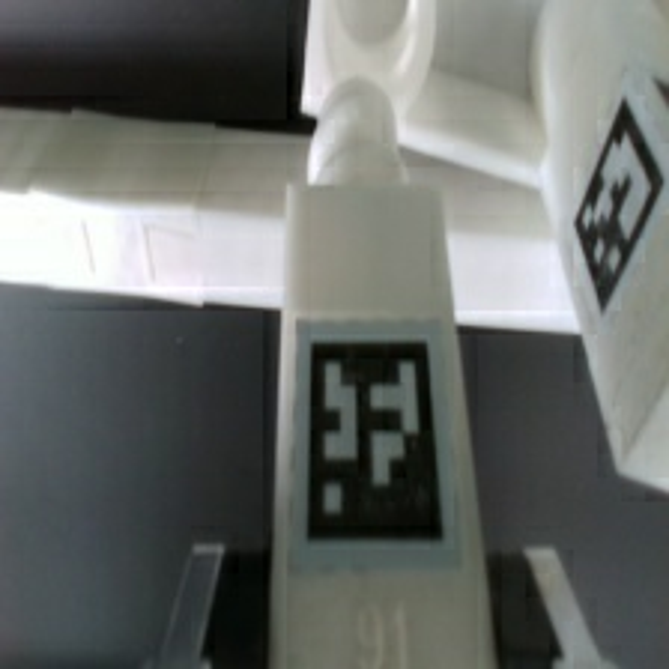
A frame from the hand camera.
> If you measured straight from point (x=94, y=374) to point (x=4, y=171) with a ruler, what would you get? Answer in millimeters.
That's roughly 76mm.
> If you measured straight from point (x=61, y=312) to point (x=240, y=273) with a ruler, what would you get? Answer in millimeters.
That's roughly 100mm.
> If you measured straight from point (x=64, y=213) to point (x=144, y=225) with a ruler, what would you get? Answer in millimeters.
That's roughly 25mm.
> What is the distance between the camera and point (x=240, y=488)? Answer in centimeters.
Maybe 23.9cm.
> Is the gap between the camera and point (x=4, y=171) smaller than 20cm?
yes
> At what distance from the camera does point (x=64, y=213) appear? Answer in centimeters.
14.5cm, roughly.
